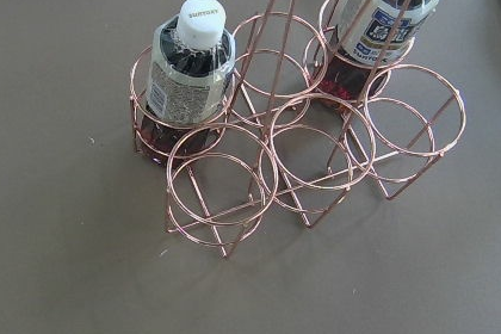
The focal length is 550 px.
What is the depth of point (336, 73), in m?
0.523
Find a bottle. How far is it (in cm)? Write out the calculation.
Pixel: (192, 48)
Opposite edges: (149, 74), (227, 86)
Apparent size = √((227 - 149)² + (86 - 74)²) = 79 px
True size ≈ 5.7 cm
Distance from the camera = focal length · true size / apparent size = 550 · 5.7 / 79 = 39.7 cm
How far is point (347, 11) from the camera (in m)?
0.479
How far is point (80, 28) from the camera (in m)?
0.603
